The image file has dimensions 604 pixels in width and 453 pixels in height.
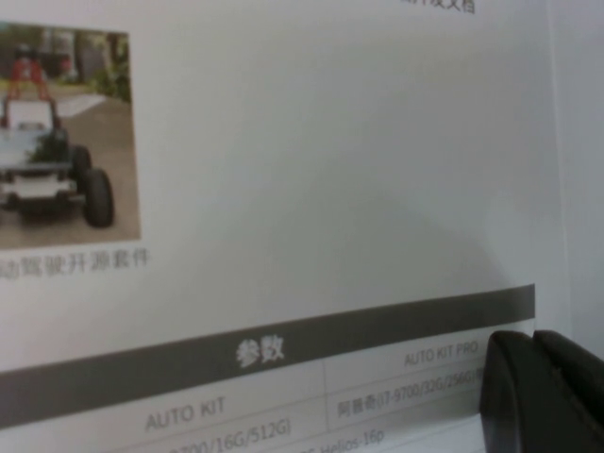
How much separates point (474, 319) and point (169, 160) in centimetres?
7.0

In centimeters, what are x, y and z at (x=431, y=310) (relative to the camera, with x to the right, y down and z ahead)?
(2.6, 1.5, 11.4)

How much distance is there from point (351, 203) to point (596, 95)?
0.244ft

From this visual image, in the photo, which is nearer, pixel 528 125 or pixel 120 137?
pixel 120 137

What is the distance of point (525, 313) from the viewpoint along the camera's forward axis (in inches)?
4.98

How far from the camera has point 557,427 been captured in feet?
0.256

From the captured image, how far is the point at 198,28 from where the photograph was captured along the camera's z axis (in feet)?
0.301

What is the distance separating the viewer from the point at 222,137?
0.308 feet

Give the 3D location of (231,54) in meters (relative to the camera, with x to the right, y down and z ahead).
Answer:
(-0.011, -0.030, 0.095)

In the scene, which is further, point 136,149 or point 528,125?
point 528,125

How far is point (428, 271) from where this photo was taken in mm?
113

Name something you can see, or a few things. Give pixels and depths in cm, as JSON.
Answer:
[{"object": "printed page", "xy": [312, 188], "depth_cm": 10.1}]

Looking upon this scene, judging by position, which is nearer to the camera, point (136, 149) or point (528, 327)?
point (136, 149)

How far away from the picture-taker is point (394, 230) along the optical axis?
0.110m

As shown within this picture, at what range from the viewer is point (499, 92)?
124 mm

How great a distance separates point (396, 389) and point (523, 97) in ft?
0.231

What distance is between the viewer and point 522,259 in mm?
126
